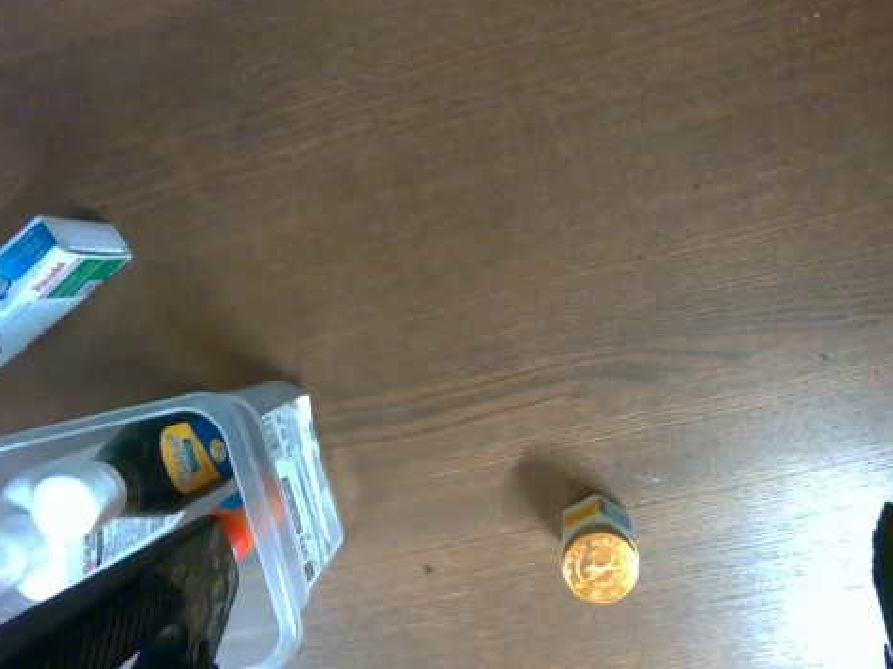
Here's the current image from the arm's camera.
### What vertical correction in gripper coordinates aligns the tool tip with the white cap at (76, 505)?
4.1 inches down

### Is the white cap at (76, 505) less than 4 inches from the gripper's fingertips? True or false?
false

